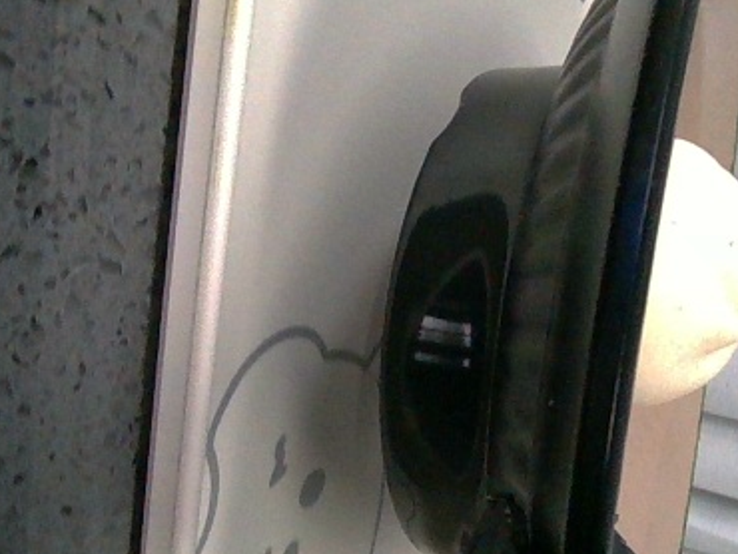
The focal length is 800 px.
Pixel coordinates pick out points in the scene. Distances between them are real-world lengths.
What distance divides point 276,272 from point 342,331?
2.9 cm

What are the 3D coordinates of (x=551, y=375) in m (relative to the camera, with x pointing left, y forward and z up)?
(-0.018, 0.077, -0.010)

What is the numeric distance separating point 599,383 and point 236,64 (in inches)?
2.86

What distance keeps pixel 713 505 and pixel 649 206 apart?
331 mm

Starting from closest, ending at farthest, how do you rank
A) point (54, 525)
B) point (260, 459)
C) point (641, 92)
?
point (641, 92) → point (54, 525) → point (260, 459)

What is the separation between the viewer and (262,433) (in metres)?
0.15

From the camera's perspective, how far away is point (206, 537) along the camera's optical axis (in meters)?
0.14

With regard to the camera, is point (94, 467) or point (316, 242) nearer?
point (94, 467)

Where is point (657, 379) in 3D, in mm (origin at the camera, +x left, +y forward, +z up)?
(-51, 136, -18)

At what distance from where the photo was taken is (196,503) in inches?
4.98

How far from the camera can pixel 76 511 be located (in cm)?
11.6

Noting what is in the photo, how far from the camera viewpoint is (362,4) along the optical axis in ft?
0.52

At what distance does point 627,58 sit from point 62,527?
0.316 feet

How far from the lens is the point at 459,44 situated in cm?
19.6

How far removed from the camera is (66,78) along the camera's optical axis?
0.342 ft

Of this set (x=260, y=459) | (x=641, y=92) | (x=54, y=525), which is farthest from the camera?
(x=260, y=459)

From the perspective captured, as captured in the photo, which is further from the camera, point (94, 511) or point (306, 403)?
point (306, 403)

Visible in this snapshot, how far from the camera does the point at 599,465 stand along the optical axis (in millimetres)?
69

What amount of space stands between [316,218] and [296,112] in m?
0.02

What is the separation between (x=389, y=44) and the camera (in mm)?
169

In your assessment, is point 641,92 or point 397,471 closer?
point 641,92

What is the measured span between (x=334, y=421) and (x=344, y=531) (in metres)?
0.03

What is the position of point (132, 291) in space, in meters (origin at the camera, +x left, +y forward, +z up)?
(0.034, 0.120, -0.002)
